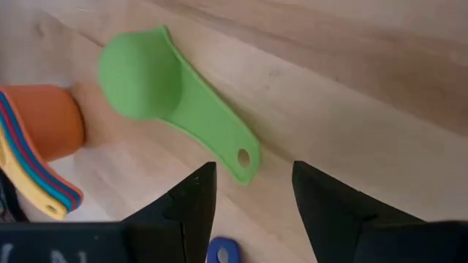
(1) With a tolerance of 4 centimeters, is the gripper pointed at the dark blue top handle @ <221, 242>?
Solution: no
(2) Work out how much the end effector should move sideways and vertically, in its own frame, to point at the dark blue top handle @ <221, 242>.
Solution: It's 20 millimeters left and 76 millimeters down.
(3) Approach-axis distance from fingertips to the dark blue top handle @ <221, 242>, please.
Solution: 36 millimeters along the approach axis.
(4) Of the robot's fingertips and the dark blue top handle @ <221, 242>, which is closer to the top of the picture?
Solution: The robot's fingertips are nearer the top of the picture than the dark blue top handle @ <221, 242>.
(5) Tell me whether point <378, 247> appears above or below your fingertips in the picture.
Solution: Point <378, 247> appears below the fingertips in the picture.
